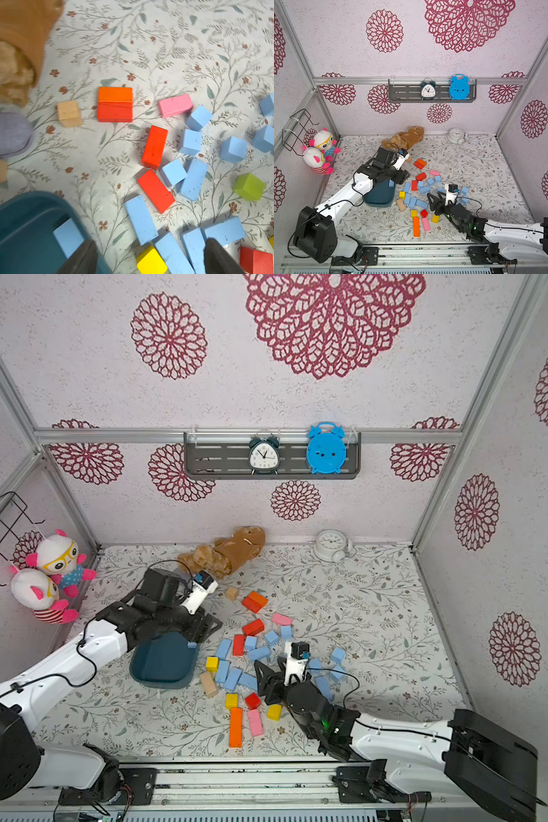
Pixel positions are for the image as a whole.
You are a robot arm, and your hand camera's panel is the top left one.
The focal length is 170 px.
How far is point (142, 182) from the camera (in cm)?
26.4
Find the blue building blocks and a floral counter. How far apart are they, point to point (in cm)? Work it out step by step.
Blue building blocks: pixel (194, 179), depth ≈ 27.5 cm
Floral counter: pixel (238, 52), depth ≈ 37.7 cm
Gap across the image ≈ 27.6 cm
Depth gap = 37.7 - 27.5 = 10.2 cm
Straight-line distance = sqrt(gap across the image^2 + depth gap^2) = sqrt(27.6^2 + 10.2^2) = 29.4 cm
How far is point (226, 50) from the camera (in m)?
0.38
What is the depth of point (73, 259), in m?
0.08
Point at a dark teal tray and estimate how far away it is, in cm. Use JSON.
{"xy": [1, 237], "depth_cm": 22.4}
